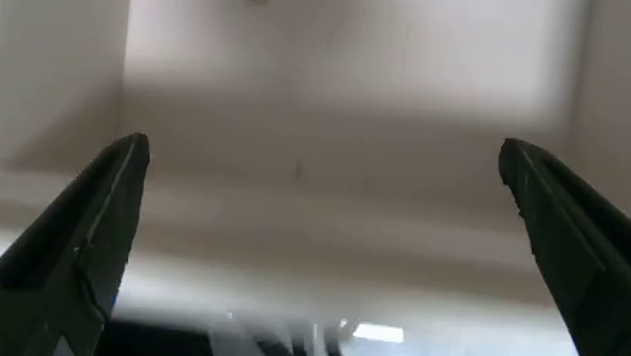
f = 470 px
(1) What's the distance between the surface at (490,111) and the surface at (236,274)?
A. 237 mm
B. 150 mm
C. 375 mm
Solution: A. 237 mm
(2) Find the distance between the surface at (441,173) and the camera.
A. 535 mm
B. 819 mm
C. 1252 mm
D. 350 mm
Solution: D. 350 mm
(3) How much distance separates the camera from the surface at (448,38)?
A. 242 mm
B. 345 mm
Solution: B. 345 mm
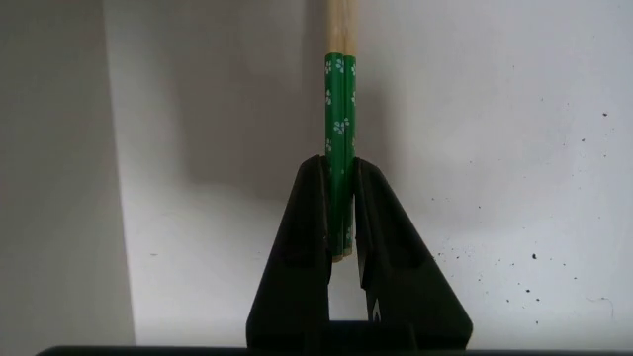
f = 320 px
(4) What's the distance between the surface at (351,152) and the surface at (137,192)?
A. 262 mm
B. 105 mm
C. 414 mm
D. 165 mm
Solution: B. 105 mm
(5) Find the distance between the surface at (374,186) and the camera.
A. 211 mm
B. 111 mm
C. 404 mm
D. 771 mm
Solution: B. 111 mm
(6) How much distance separates the camera from the surface at (516,56)?
A. 249 mm
B. 154 mm
C. 96 mm
Solution: B. 154 mm
